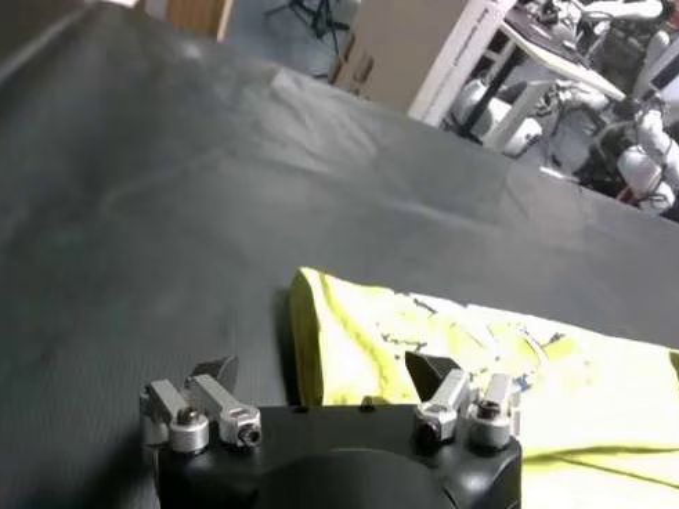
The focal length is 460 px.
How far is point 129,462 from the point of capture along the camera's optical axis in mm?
187

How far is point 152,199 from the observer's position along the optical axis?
0.980ft

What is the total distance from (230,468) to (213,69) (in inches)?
16.50

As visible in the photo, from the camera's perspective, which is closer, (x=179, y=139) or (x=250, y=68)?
(x=179, y=139)

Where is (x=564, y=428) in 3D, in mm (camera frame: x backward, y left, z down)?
(-275, -132, 102)

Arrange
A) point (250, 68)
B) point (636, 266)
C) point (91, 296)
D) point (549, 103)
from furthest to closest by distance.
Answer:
1. point (549, 103)
2. point (636, 266)
3. point (250, 68)
4. point (91, 296)

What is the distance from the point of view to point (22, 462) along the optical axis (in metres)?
0.17

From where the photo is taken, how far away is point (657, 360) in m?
0.38

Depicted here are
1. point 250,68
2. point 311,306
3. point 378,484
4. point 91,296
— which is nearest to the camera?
point 378,484

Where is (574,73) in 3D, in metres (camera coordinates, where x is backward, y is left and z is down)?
(-1.366, -0.682, -0.525)

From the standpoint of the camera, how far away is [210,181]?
0.34 meters

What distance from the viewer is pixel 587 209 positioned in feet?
2.09

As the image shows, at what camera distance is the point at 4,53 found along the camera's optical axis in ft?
1.10

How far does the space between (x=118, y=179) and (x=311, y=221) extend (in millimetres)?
144

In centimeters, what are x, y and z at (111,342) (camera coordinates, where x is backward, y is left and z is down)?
(-21.9, 11.5, 4.4)

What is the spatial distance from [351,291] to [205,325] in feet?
0.30

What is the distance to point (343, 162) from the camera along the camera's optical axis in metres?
0.44

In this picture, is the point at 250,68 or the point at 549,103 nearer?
the point at 250,68

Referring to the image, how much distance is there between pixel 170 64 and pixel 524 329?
1.293ft

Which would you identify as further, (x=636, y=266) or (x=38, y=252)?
(x=636, y=266)

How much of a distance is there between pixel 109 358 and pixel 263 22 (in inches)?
125.40

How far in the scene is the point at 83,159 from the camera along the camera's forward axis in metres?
0.29

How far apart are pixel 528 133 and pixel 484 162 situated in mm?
2584
